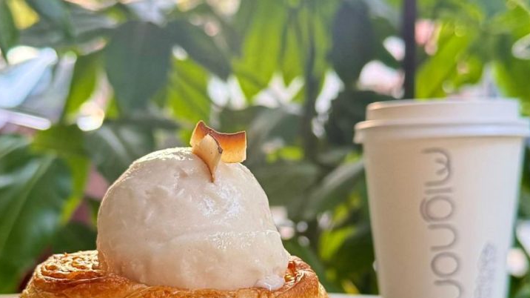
Tell me the distance between the camera and the scoop of ice cream. Reply in plain English.
Answer:
Estimated at 0.401m.
Along whichever side is longest, how long is the scoop of ice cream? Reply in plain English.
Answer:
It's 0.066m long.
Checking: how far is the white plastic cup lid from my camera right now? Reply in plain English.
Answer:
The depth is 0.562m.
What's the biggest dimension of the white plastic cup lid? Reply in plain English.
Answer:
Looks like 0.077m.
